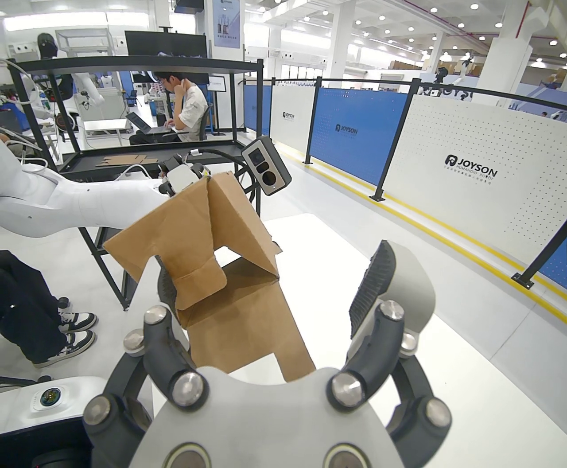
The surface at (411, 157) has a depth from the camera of 166 cm.
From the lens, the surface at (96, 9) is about 292 cm away.
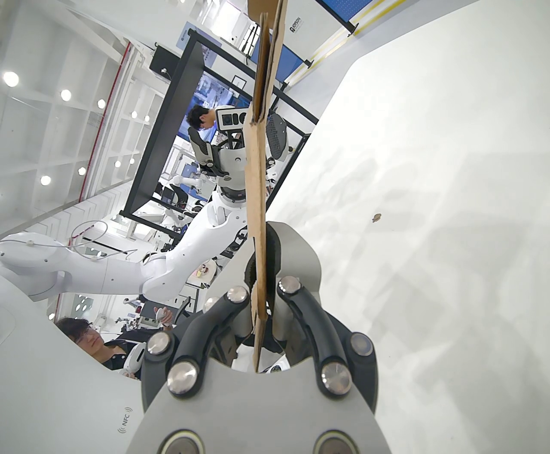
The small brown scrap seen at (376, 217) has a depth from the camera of 28 cm.
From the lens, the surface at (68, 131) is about 361 cm away.
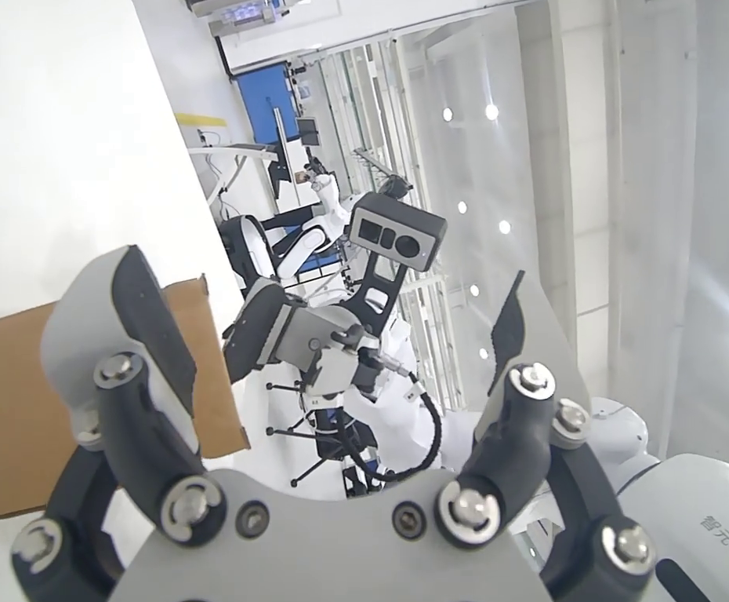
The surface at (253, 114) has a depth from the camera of 501 cm.
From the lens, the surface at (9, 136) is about 20 cm away.
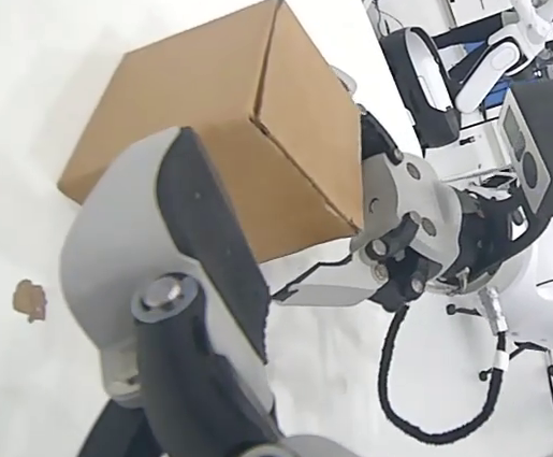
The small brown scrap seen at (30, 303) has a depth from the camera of 20 cm.
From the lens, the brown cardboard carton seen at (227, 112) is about 20 cm away.
